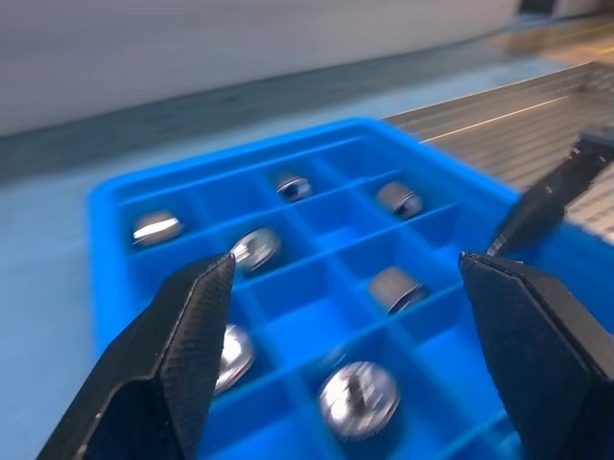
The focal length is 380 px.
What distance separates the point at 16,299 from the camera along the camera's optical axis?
0.829 ft

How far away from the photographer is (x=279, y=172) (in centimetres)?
30.4

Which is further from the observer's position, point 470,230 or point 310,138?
point 310,138

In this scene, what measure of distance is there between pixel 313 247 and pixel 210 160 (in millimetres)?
112

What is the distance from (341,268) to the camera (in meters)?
0.21

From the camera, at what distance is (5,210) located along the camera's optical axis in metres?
0.35

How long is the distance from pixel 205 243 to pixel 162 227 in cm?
3.3

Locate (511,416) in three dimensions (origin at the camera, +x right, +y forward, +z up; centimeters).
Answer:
(4.2, 7.6, -3.8)

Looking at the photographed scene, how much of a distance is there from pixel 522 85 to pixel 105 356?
53.4cm

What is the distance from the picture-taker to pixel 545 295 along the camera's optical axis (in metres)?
0.07

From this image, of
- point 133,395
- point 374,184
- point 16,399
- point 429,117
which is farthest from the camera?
point 429,117

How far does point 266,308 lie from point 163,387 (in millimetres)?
156

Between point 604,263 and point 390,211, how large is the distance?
0.12 metres

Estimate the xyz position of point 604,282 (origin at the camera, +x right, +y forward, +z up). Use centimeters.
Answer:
(14.6, 18.3, -2.5)

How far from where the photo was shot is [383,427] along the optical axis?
0.16m

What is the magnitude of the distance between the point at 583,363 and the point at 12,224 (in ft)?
1.34

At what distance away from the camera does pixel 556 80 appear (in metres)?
0.49

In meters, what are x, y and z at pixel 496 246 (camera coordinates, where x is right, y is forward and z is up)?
(0.094, 0.188, -0.008)

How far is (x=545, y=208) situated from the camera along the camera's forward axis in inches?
7.33

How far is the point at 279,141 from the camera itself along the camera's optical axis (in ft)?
0.98

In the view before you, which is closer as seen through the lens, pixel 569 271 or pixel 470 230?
pixel 569 271

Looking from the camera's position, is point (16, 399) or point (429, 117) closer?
point (16, 399)

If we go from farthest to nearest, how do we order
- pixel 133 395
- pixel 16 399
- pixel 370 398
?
pixel 16 399 > pixel 370 398 > pixel 133 395
